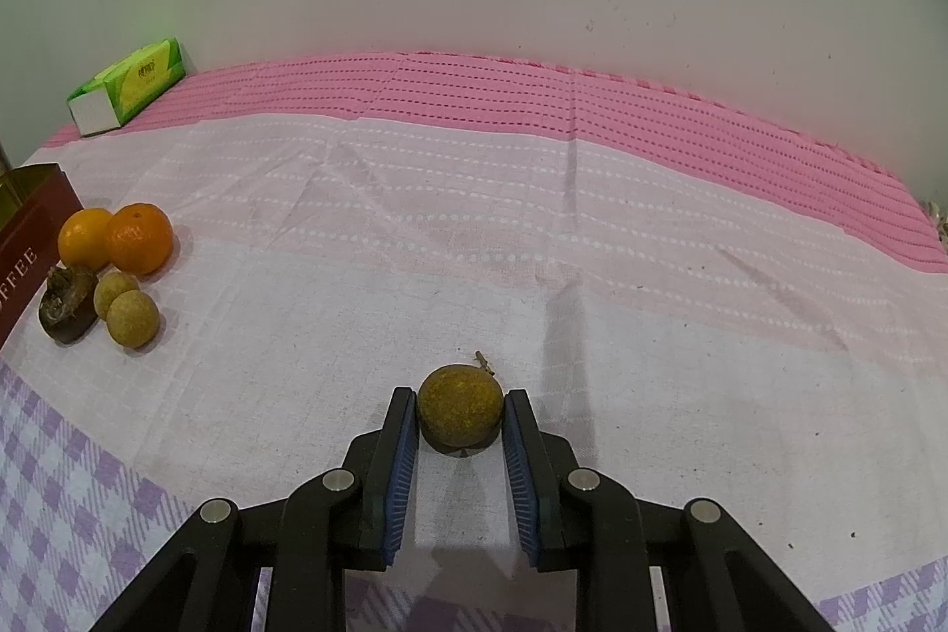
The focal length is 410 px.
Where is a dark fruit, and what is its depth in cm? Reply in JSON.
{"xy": [459, 400], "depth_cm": 11.3}
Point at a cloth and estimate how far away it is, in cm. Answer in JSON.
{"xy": [710, 295], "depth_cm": 16.5}
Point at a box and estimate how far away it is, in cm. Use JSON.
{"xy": [152, 76], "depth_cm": 32.9}
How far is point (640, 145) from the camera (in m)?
0.252
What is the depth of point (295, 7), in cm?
32.2
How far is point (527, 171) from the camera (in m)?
0.222
